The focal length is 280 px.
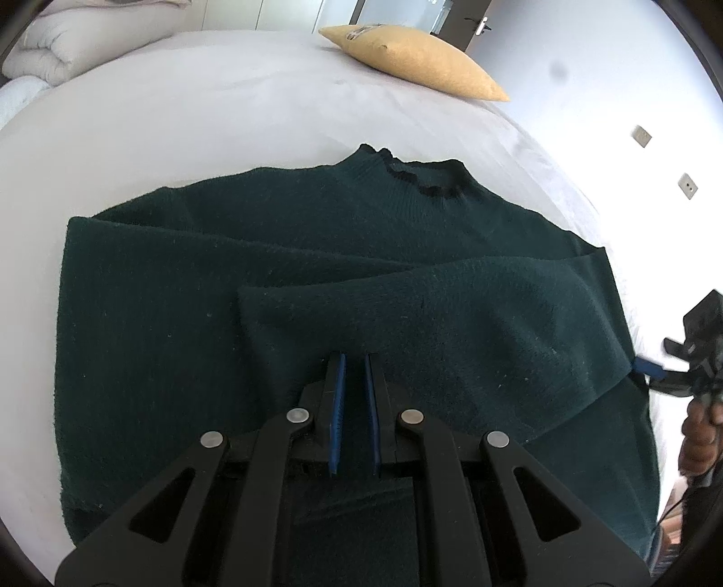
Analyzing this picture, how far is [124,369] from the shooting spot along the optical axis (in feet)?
0.279

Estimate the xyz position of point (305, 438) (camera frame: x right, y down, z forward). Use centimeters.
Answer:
(-1.5, 4.3, 7.3)

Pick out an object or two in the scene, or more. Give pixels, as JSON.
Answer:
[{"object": "white bed", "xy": [181, 100]}, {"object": "shared dark sweater", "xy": [316, 253]}]

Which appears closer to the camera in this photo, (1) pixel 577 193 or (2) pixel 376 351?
(2) pixel 376 351

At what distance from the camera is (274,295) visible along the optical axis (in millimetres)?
121

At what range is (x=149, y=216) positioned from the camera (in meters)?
0.127

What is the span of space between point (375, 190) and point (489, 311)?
5.01 inches

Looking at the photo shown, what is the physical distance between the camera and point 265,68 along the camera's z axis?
0.333 m

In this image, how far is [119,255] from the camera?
0.101 m

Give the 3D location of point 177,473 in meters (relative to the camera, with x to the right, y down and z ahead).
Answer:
(-0.046, 0.048, 0.050)

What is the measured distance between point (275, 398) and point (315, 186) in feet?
0.487

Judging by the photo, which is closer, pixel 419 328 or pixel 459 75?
pixel 419 328

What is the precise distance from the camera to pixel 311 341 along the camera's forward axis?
0.114 meters

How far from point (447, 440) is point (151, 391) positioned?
0.112 meters

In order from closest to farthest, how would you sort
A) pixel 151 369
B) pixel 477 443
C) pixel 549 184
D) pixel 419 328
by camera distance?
pixel 477 443, pixel 151 369, pixel 419 328, pixel 549 184

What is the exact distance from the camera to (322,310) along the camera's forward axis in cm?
11.9

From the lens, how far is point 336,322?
0.118 m

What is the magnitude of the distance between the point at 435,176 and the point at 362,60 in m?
0.494
